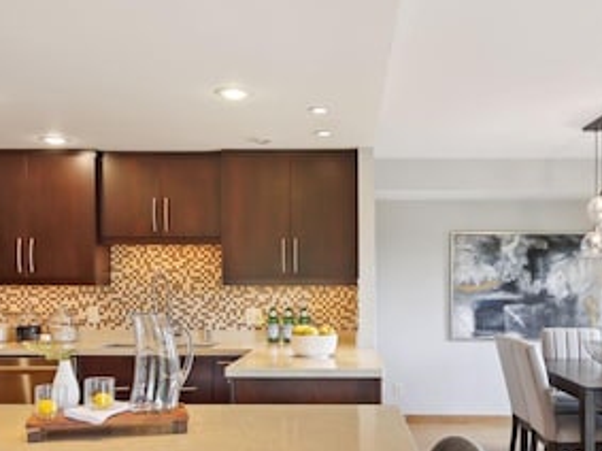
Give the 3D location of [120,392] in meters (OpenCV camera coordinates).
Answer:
(-1.13, 1.06, 4.54)

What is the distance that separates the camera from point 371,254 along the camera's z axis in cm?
484

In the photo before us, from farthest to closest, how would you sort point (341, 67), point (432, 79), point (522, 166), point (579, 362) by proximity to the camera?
point (522, 166) > point (579, 362) > point (432, 79) > point (341, 67)

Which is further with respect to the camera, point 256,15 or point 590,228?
point 590,228

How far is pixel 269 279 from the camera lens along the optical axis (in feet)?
16.0

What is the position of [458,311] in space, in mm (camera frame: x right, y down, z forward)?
(1471, 808, 6624)

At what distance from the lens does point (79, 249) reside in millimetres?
4958

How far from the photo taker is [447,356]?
6.61 metres

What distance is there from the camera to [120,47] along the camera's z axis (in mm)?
2808

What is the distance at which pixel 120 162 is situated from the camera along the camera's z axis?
198 inches

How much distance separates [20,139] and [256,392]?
7.39ft

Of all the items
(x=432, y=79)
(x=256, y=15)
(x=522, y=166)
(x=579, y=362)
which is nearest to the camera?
(x=256, y=15)

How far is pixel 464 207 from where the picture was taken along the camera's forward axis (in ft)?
22.1

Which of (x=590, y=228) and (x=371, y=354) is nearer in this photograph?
(x=371, y=354)

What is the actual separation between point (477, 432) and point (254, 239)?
9.35 feet

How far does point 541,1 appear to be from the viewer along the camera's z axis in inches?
111

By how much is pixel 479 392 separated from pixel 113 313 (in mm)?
3420

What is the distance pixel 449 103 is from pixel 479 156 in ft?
5.91

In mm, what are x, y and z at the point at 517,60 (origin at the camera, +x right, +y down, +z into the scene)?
(1063, -796, 3564)

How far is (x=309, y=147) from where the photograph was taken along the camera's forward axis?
4842 mm

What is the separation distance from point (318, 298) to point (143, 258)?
1276 millimetres

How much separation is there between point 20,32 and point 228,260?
2.46m

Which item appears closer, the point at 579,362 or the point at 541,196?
the point at 579,362
